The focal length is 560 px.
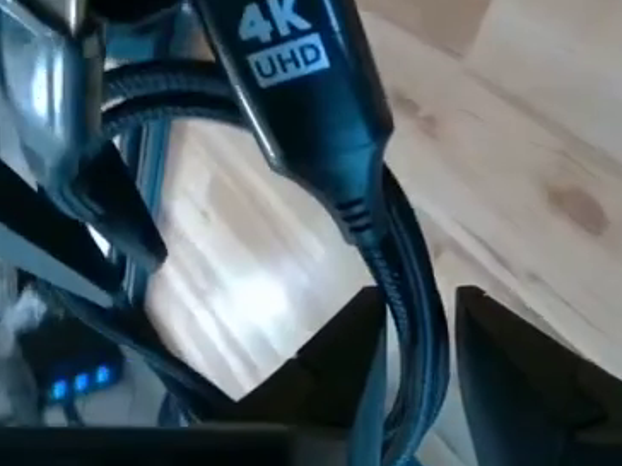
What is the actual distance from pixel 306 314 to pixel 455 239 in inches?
7.24

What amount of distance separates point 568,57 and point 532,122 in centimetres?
3.6

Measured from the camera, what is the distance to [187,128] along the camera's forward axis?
1.880 feet

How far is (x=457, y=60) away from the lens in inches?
11.85

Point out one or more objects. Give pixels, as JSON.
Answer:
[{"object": "cord", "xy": [410, 318]}]

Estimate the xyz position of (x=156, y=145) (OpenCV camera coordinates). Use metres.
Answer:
(-0.163, -0.094, 0.616)

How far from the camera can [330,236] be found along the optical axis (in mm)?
427

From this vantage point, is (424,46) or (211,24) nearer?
(211,24)

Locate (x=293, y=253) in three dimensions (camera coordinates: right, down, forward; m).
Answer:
(-0.013, 0.017, 0.472)

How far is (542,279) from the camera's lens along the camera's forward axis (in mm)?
286

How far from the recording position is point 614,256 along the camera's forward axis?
252 millimetres

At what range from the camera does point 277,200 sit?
1.557 ft

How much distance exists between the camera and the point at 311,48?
8.5cm

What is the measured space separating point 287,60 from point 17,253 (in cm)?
7.4

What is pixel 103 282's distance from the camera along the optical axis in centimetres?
13.1

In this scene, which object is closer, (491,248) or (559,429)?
(559,429)

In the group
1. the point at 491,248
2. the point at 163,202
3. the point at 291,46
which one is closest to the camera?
the point at 291,46

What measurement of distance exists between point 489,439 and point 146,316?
0.74 metres
